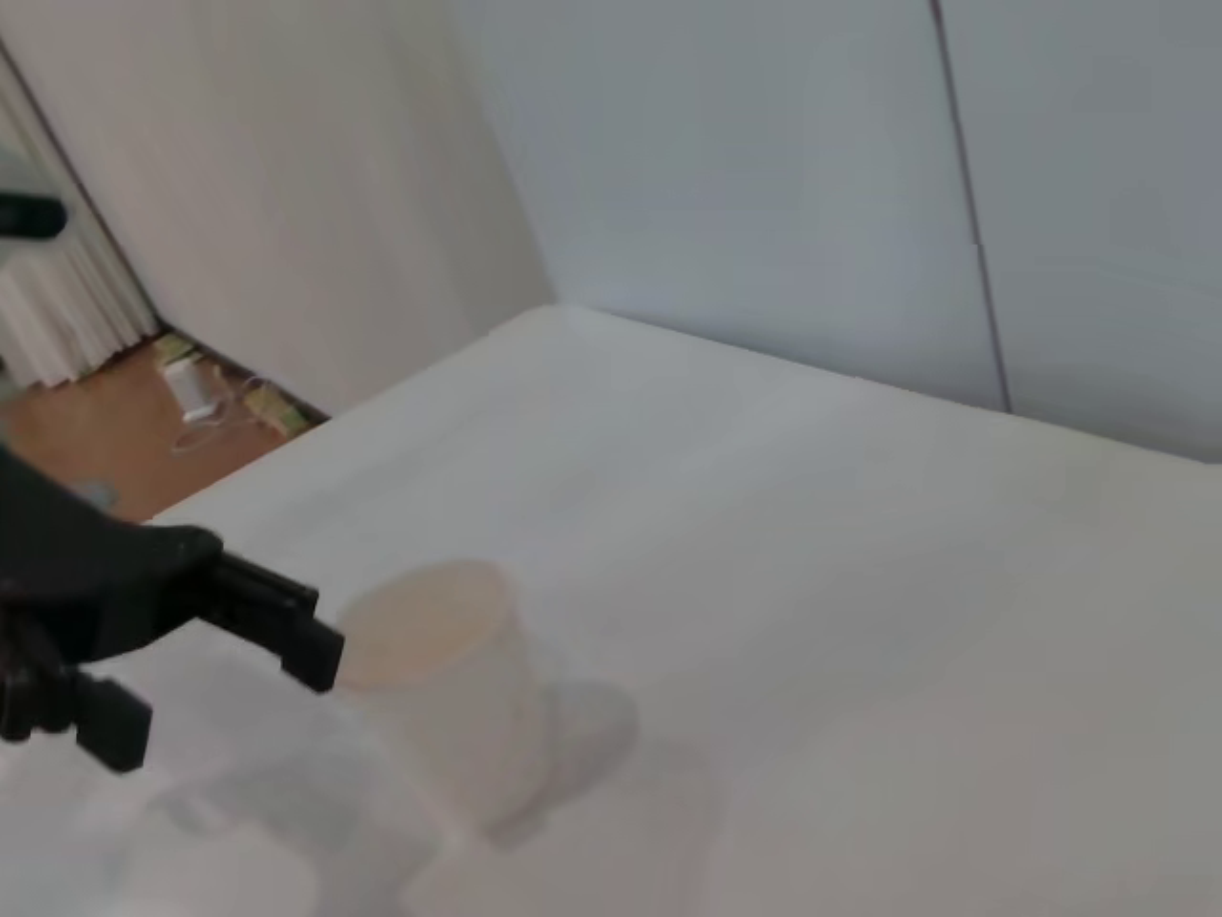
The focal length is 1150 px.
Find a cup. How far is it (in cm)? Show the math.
Pixel: (434, 667)
Endpoints: (409, 573), (478, 834)
Span in the image = sqrt((478 - 409)**2 + (834 - 573)**2) = 270 px
Real span ~ 9.6 cm
Distance from the camera = focal length * real span / span in the image = 1150 * 9.6 / 270 = 40.9 cm
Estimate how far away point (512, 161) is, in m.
0.79
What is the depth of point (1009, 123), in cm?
47.7
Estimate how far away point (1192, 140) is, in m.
0.42
